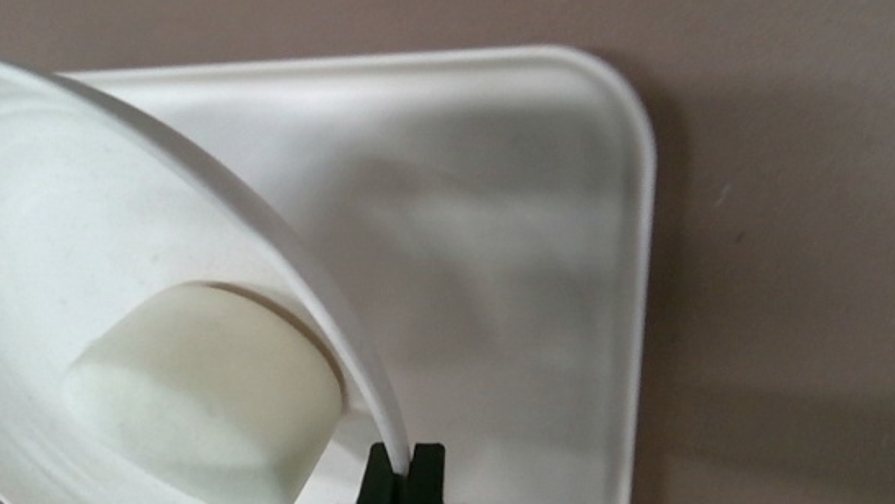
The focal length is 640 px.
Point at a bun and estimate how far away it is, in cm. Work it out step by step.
Pixel: (200, 378)
Opposite edges: (112, 329), (321, 454)
Apparent span = sqrt((321 - 112)**2 + (454 - 329)**2) = 244 px
True span ~ 6.4 cm
Distance = focal length * true span / apparent span = 640 * 6.4 / 244 = 16.8 cm
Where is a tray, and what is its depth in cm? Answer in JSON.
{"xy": [527, 262], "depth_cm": 20.7}
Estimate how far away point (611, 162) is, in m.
0.189
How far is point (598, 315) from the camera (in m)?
0.198
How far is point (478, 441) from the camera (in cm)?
22.7
